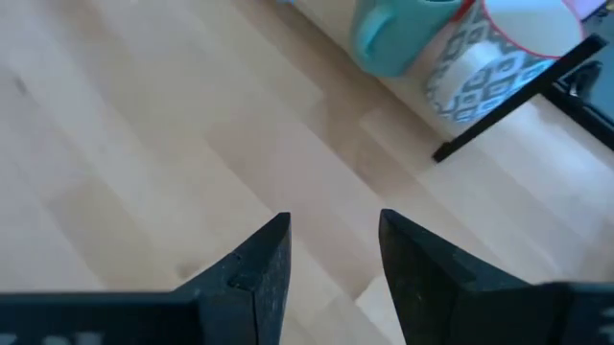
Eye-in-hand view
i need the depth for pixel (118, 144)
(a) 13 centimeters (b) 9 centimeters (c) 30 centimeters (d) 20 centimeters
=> (c)
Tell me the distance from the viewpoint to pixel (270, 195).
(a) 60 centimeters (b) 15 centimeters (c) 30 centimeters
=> (c)
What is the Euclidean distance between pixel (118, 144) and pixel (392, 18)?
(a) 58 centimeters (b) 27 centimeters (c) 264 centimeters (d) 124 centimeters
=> (b)
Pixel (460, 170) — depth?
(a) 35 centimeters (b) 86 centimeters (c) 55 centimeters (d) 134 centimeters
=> (a)
